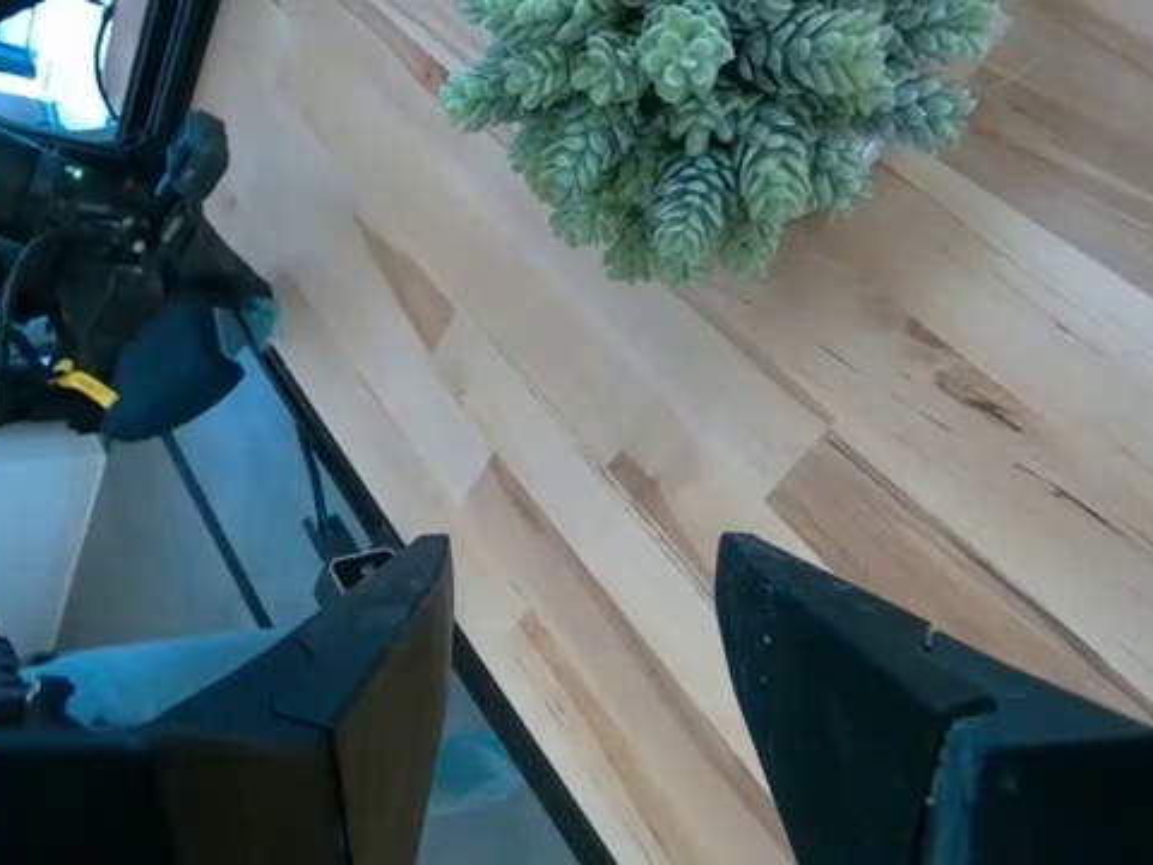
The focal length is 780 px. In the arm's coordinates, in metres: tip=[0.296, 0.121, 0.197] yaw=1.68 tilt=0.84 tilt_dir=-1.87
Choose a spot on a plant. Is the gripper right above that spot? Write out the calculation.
Plant: pixel (702, 111)
Where the gripper would land: (1002, 465)
Offset right in the picture ≈ -0.039 m
Offset up in the picture ≈ 0.094 m
Picture right, in the arm's axes = (cos(yaw), sin(yaw)) = (cos(1.68), sin(1.68)) = (-0.109, 0.994)
Picture up, in the arm's axes = (-sin(yaw), cos(yaw)) = (-0.994, -0.109)
Move = offset right · picture right + offset up · picture up = -0.039 · (-0.109, 0.994) + 0.094 · (-0.994, -0.109) = (-0.089, -0.049) m
Goal = tip + move = (0.296, 0.121) + (-0.089, -0.049) = (0.207, 0.072) m
Length of the move = √((-0.089)² + (-0.049)²) = 0.102 m
Lined up (within 0.02 m)? 0.102 ≥ 0.02, so no
